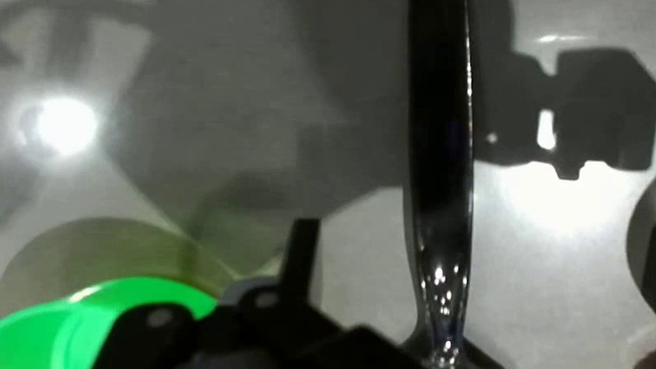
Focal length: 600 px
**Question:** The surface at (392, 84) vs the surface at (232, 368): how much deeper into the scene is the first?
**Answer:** The surface at (392, 84) sits 93 mm further back.

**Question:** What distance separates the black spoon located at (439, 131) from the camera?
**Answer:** That's 197 mm.

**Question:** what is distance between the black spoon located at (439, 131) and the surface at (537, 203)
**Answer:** Roughly 46 mm.

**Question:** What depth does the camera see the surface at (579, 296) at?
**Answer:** Around 216 mm.

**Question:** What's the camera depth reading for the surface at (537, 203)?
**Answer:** About 209 mm from the camera.

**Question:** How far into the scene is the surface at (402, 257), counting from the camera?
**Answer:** Its depth is about 224 mm.

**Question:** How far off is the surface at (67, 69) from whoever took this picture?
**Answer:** I'd estimate 227 mm.

